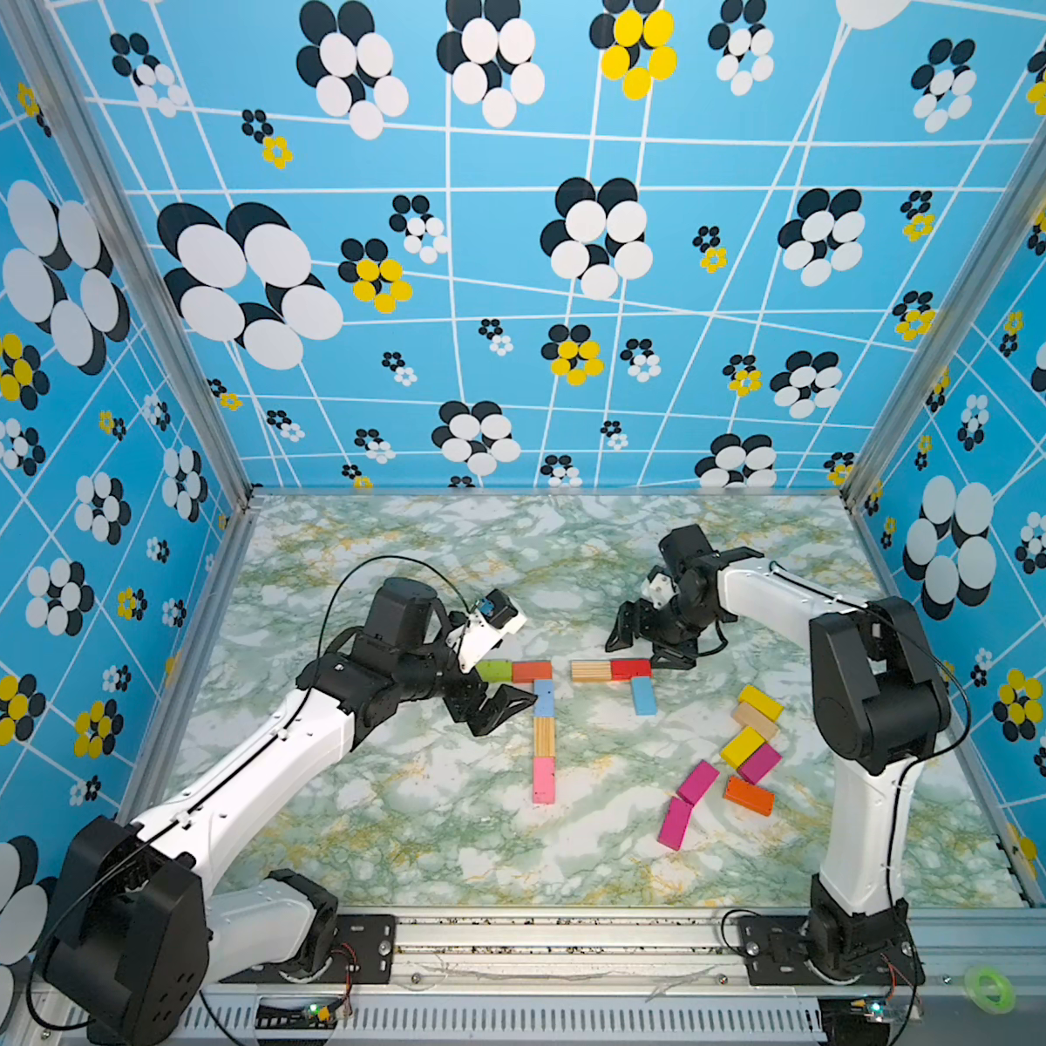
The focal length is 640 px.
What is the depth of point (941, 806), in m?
0.859
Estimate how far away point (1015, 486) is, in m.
0.886
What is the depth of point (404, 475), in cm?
124.2
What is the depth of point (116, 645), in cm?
90.9
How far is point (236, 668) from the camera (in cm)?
99.5
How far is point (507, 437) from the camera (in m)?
1.181
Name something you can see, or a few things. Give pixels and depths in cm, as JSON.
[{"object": "natural wood block", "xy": [584, 671], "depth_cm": 98.1}, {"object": "pink block", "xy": [543, 770], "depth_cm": 88.5}, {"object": "natural wood block", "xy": [759, 723], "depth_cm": 91.9}, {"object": "orange block", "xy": [763, 801], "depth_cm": 86.3}]
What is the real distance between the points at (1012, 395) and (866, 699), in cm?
62.0
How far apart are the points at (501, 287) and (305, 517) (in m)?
0.549
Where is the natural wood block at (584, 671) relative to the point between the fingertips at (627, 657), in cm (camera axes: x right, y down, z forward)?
-6.6, 2.1, -0.2
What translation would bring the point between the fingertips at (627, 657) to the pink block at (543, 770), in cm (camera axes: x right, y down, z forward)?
-13.4, 13.9, -9.8
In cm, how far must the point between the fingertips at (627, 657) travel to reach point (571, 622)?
11.0
